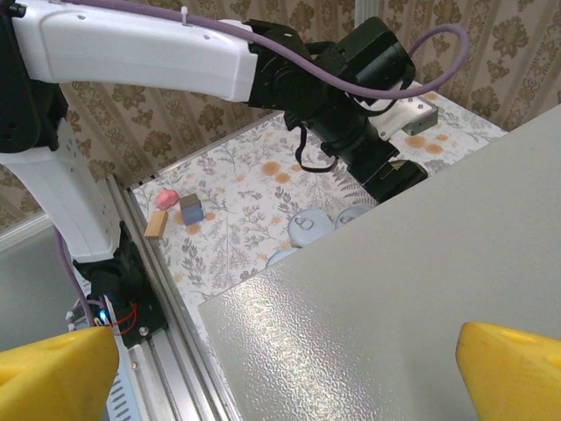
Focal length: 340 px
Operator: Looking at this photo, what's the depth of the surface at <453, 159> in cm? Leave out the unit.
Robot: 66.5
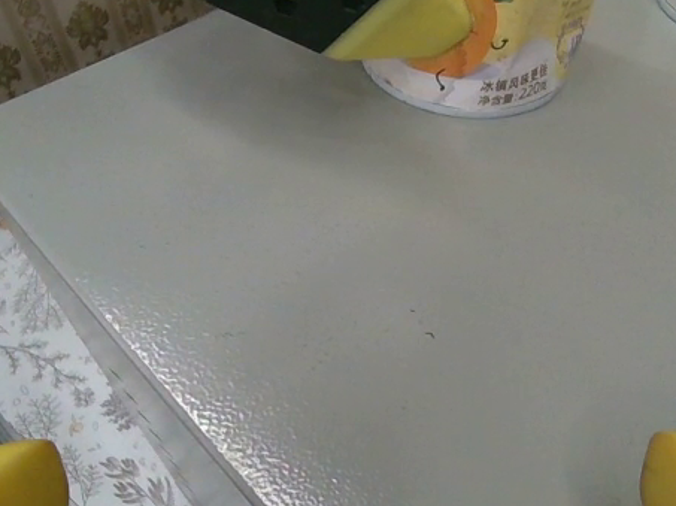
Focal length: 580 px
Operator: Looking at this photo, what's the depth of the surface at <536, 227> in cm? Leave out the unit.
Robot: 15.6
